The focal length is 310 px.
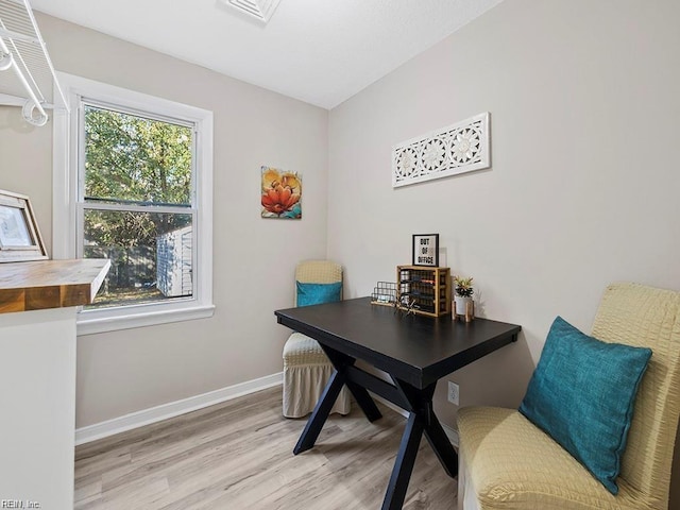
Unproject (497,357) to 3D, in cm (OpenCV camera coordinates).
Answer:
(86, 56, 168)

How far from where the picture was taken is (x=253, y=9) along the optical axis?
170 cm

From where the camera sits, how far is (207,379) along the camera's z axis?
2324mm

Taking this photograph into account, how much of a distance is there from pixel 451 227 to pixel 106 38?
7.98 feet

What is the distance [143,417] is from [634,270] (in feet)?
9.26

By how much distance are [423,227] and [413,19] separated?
3.98ft

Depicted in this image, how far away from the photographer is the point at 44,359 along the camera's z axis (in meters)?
0.69

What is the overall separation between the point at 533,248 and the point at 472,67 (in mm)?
1097

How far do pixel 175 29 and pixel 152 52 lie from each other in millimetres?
332

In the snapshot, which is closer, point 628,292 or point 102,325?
point 628,292

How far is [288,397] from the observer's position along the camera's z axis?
6.89 ft

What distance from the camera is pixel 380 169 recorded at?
237cm

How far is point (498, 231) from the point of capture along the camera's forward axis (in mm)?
1682

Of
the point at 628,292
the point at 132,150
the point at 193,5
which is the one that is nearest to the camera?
the point at 628,292

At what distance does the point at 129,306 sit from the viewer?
6.89ft

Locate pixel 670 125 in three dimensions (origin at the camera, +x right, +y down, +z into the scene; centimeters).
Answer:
(125, -49, 117)

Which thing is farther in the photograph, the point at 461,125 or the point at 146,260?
the point at 146,260

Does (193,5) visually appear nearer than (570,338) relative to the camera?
No

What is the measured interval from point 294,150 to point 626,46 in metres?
2.15

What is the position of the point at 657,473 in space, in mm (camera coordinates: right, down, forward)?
(956, 658, 930)

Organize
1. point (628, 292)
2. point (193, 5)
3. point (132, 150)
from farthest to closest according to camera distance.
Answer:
point (132, 150)
point (193, 5)
point (628, 292)

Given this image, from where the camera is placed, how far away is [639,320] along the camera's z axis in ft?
3.58

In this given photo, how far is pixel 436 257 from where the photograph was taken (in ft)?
6.23
